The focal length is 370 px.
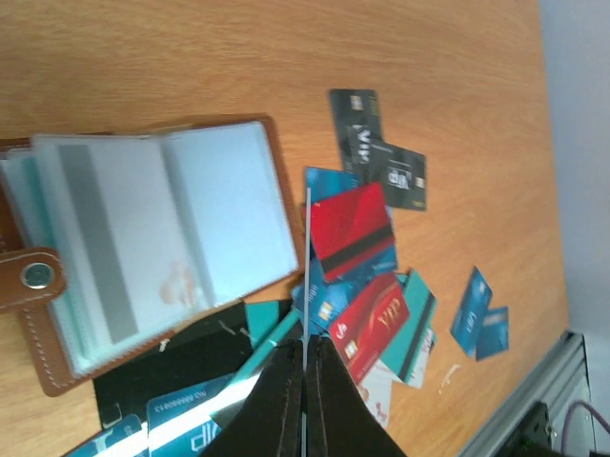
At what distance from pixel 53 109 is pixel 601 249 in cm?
72.6

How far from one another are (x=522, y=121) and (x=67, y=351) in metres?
0.567

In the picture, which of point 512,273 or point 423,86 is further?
point 512,273

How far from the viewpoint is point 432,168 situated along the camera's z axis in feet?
1.178

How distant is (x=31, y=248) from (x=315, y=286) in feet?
0.527

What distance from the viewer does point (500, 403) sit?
442mm

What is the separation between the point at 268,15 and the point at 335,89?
0.224ft

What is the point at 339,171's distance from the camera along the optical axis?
278mm

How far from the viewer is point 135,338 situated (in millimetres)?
166

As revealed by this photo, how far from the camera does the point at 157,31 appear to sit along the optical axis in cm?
19.7

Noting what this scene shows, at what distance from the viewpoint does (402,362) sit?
314 mm

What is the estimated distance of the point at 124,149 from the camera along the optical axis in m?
0.168

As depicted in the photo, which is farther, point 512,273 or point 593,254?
point 593,254

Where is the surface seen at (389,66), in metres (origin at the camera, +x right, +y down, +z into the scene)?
(0.076, -0.139, 0.322)

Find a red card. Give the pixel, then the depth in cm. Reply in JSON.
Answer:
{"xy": [352, 243], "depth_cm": 27.6}

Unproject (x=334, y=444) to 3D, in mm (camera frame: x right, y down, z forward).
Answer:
(5, 31, 53)

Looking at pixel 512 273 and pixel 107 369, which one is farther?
pixel 512 273

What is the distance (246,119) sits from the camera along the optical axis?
229mm
